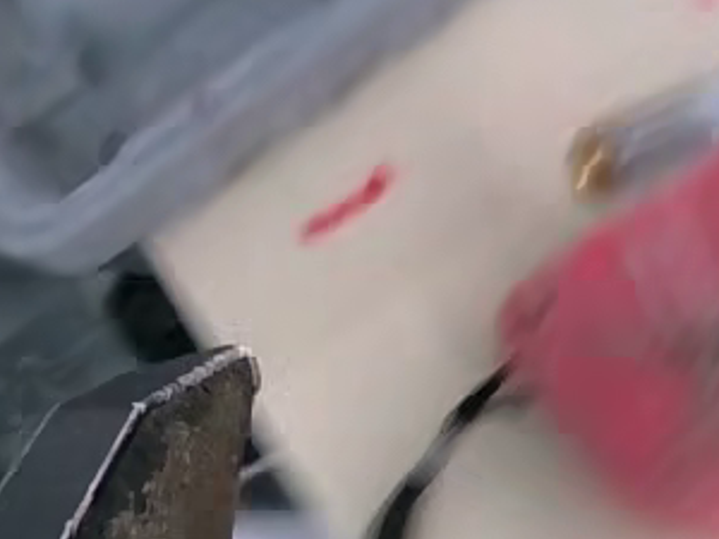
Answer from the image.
> Could you estimate how far the spot at pixel (396, 279) is from the camera?
(A) 36.3 cm
(B) 9.5 cm
(C) 18.6 cm
(D) 4.8 cm
(C) 18.6 cm
> For this image, determine the depth of the spot at pixel (434, 271).
(A) 18.5 cm
(B) 13.0 cm
(A) 18.5 cm
> How far apart are the spot at pixel (434, 271) and the spot at pixel (334, 20) in real space, point to point?
(A) 10.0 cm
(B) 18.6 cm
(C) 2.9 cm
(D) 5.3 cm
(D) 5.3 cm
> Which is the more distant of the spot at pixel (17, 108) and the spot at pixel (590, 288)?
(A) the spot at pixel (17, 108)
(B) the spot at pixel (590, 288)
(A) the spot at pixel (17, 108)
> need distance the spot at pixel (161, 233) to the spot at pixel (590, 288)
(A) 8.5 cm
(B) 33.7 cm
(C) 16.9 cm
(A) 8.5 cm
> distance from camera to the spot at pixel (334, 20)?
(A) 41.3 cm
(B) 89.5 cm
(C) 193.9 cm
(D) 19.1 cm
(D) 19.1 cm
> Any idea how far the spot at pixel (17, 108) is from the spot at pixel (396, 279)?
(A) 4.4 cm
(B) 8.4 cm
(B) 8.4 cm
> What's the range from the camera to the spot at pixel (161, 233)?
(A) 19.2 cm
(B) 9.4 cm
(A) 19.2 cm
